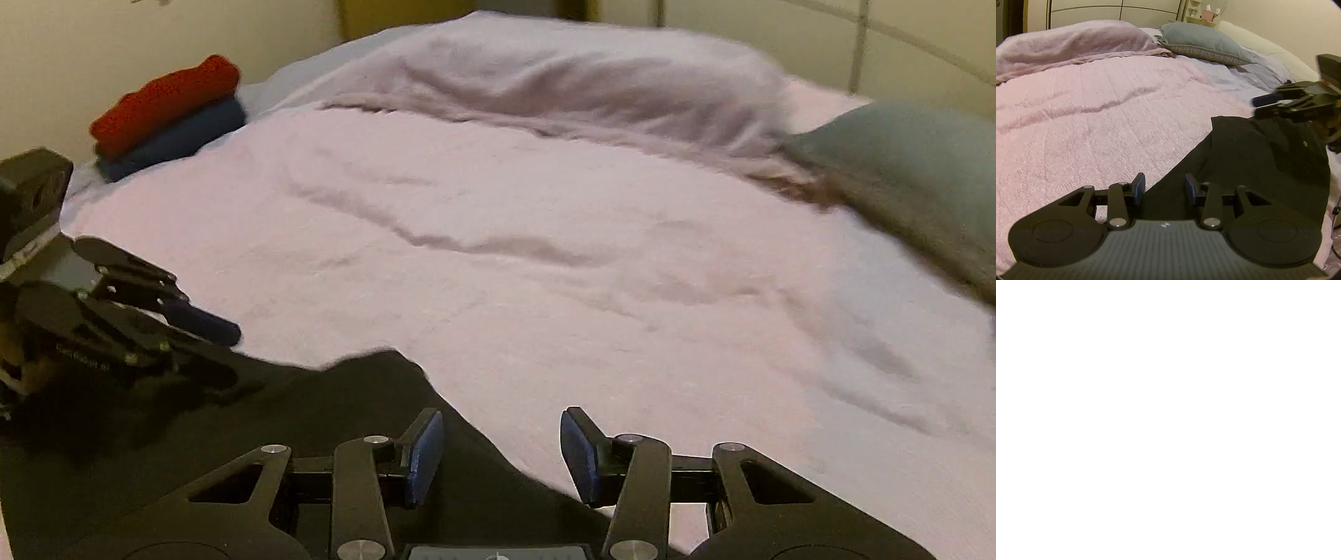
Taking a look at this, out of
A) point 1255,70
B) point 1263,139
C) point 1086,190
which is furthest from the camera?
point 1255,70

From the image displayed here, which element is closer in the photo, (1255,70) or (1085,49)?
(1085,49)

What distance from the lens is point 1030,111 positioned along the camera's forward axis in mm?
219

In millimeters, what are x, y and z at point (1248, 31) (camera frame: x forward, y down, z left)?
(1064, -969, -727)

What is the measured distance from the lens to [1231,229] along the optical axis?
0.179ft

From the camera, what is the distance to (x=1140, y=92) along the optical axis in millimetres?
337

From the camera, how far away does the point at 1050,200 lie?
4.87 inches

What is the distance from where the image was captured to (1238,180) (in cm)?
16.4

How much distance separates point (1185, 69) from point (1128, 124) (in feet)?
1.08

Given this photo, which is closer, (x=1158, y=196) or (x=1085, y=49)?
(x=1158, y=196)

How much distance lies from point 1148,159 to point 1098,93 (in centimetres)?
18.8

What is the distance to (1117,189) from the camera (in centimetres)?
9.3

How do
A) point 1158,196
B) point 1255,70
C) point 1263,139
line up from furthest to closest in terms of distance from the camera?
point 1255,70
point 1263,139
point 1158,196

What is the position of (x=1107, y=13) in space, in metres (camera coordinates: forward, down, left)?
(1.299, -1.407, 0.659)

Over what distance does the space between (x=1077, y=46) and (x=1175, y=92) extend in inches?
13.27

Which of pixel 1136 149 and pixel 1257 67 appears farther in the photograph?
pixel 1257 67

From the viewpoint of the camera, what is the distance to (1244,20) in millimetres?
1124

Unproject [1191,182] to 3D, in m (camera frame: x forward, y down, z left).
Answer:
(0.119, 0.032, -0.018)

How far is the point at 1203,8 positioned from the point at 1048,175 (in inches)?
83.45

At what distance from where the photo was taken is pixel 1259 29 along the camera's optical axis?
1061mm

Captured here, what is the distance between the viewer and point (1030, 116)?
21.2 cm

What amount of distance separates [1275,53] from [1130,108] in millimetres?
1241

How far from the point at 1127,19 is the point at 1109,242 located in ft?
6.85
